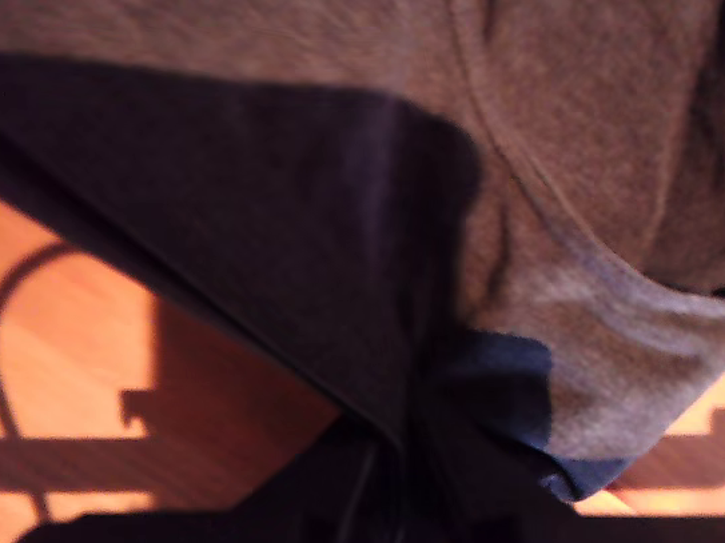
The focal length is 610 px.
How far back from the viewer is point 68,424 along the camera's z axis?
148mm

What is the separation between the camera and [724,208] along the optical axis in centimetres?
12.9

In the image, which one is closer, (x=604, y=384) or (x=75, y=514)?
(x=604, y=384)

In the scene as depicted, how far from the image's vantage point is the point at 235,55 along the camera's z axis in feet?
0.43

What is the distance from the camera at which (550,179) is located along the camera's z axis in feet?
0.43

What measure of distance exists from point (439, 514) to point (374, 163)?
0.07m

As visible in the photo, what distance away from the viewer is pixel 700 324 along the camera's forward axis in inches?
5.04

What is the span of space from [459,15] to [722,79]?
0.194 ft

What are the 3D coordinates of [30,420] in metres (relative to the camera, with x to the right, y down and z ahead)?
(-0.078, 0.035, 0.148)

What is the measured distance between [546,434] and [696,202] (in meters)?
0.06

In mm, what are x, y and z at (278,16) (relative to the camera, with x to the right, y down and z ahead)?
(-18, -55, 131)

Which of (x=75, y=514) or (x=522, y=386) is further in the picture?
(x=75, y=514)

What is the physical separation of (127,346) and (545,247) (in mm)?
99

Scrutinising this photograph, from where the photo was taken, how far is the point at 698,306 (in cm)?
12.6

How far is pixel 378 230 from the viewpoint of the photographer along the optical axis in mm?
133

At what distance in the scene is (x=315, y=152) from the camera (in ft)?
0.43

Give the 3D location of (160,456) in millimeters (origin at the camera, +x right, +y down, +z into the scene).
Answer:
(-48, 44, 147)

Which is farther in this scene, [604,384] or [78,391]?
[78,391]

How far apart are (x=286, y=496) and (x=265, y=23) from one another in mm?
98

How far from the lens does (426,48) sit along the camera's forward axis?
13.1 cm
